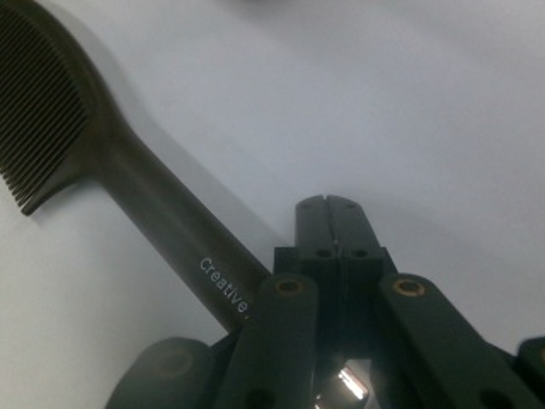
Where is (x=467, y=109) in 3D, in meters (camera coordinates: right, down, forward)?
(0.062, -0.030, 0.115)

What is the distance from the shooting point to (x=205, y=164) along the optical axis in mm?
125

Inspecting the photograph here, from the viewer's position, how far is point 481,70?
0.386 ft

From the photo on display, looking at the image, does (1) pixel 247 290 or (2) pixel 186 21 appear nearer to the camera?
(1) pixel 247 290

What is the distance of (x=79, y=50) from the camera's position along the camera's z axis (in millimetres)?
144

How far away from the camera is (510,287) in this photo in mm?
98

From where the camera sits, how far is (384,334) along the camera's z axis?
0.065 meters

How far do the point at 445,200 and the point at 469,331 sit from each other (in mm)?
61

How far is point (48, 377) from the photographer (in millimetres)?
114

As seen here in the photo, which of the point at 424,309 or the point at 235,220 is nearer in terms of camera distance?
the point at 424,309

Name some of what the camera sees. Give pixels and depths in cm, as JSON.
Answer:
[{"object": "dark comb", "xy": [60, 128], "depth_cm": 13.3}]

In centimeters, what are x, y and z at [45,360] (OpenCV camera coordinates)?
(-6.9, 4.7, 11.6)

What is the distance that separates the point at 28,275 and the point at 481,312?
5.50 inches

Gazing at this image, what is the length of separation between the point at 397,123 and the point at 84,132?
0.104 meters

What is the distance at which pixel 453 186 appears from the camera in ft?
0.357

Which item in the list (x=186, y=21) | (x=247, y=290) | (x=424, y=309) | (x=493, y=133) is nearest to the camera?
(x=424, y=309)

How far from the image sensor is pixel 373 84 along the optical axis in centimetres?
12.3

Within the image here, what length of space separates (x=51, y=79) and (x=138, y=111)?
0.115ft
